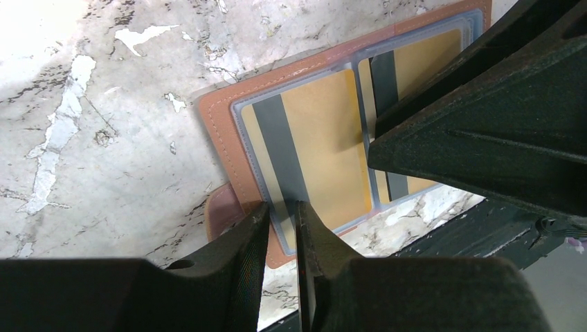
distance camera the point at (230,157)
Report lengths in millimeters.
133 millimeters
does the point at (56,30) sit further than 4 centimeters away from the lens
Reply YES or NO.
YES
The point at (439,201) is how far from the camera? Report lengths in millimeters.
215 millimeters
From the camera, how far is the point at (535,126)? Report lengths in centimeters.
10.1 centimeters
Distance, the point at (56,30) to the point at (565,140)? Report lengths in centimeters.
17.1 centimeters
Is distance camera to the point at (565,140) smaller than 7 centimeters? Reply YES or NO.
NO
